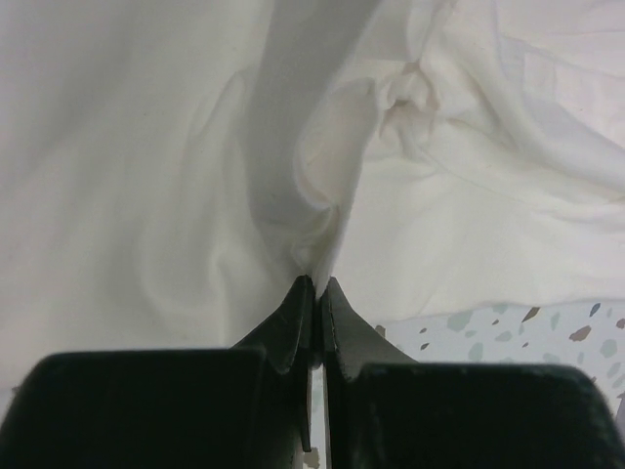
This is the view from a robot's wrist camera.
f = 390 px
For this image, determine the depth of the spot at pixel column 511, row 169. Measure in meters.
0.219 m
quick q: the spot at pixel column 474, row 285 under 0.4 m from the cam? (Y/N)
Y
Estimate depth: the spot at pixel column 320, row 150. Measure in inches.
7.3 in
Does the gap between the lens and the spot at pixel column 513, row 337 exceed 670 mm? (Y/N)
N
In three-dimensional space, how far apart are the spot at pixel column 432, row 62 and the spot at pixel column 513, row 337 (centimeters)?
19.5 cm
